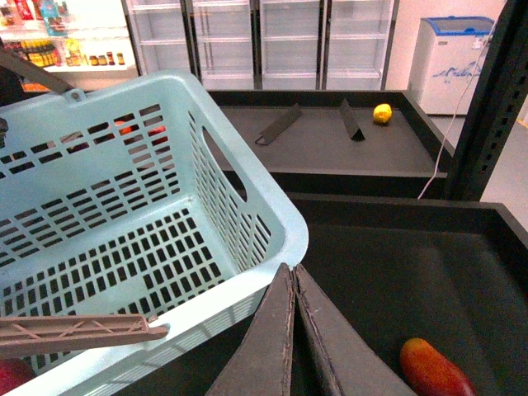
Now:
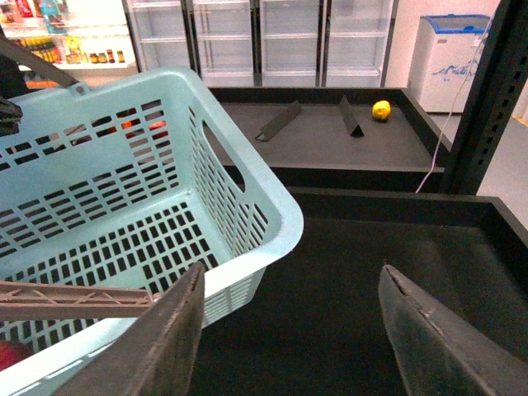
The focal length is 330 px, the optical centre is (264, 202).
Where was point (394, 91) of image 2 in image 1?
[395, 95]
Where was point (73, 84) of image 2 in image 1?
[68, 90]
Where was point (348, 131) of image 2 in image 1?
[349, 135]
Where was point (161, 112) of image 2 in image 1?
[160, 117]
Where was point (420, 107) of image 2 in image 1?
[421, 110]
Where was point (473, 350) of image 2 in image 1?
on the gripper
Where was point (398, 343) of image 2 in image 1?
on the gripper
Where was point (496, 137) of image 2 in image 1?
[500, 143]
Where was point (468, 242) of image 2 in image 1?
[471, 249]
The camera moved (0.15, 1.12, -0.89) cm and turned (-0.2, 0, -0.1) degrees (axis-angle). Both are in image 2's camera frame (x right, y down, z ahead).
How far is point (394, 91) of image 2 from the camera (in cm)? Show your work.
Same point in image 1: (395, 95)
Lens distortion: small
Corrected for the turn = (395, 95) rotated by (0.2, 0, 0.1) degrees = (395, 94)
Shift in y = 94 - 91 = 3 px, too small to triangulate
Estimated depth ~ 121.0 cm
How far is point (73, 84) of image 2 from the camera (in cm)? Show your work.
Same point in image 1: (68, 90)
Lens distortion: small
Corrected for the turn = (68, 90) rotated by (0.2, 0, 0.1) degrees = (68, 88)
Shift in x = 68 - 73 = -5 px, too small to triangulate
Estimated depth ~ 35.8 cm
